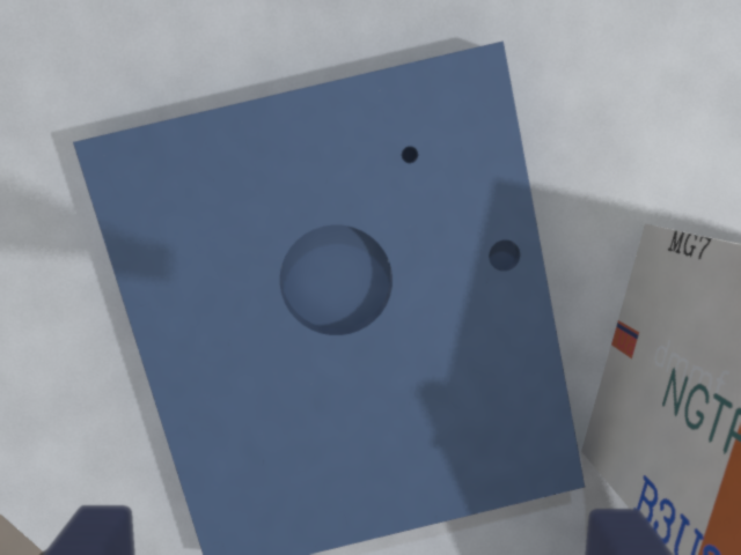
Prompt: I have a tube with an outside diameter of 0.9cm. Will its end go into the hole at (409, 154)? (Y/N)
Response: N

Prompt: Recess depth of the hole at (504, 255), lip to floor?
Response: 0.6cm

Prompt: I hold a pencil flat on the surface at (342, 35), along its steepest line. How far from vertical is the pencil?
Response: 90 degrees

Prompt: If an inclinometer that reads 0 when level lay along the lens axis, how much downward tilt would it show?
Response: 79 degrees

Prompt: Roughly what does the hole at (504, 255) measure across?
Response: 1.2cm

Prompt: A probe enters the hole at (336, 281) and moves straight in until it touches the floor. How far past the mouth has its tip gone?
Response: 1.0cm

